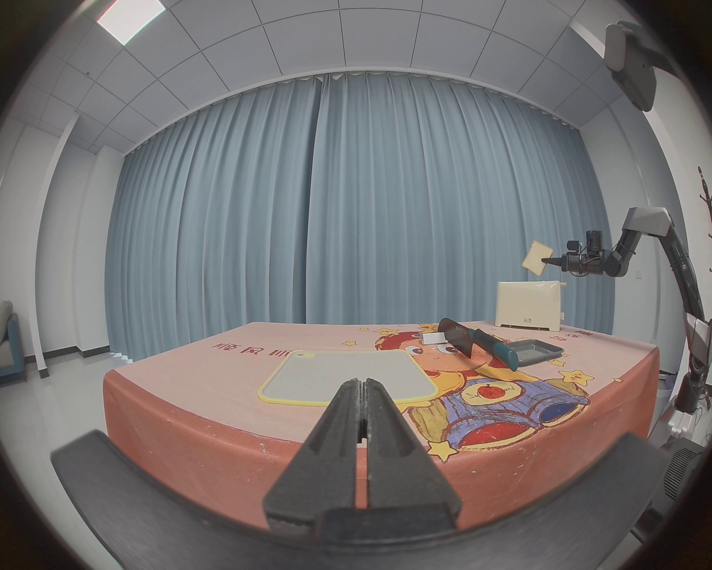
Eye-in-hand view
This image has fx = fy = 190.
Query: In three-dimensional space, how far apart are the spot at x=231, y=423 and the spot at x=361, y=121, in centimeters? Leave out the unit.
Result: 174.3
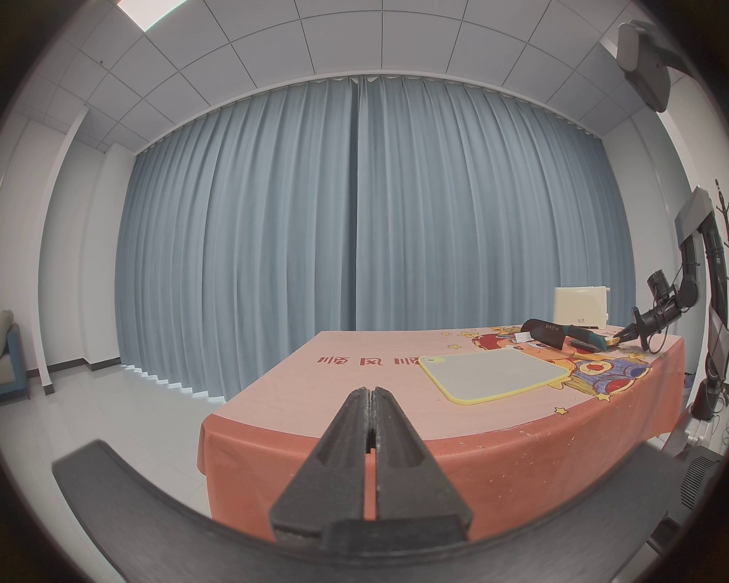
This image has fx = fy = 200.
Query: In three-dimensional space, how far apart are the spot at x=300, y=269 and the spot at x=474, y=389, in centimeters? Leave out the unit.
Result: 117.3
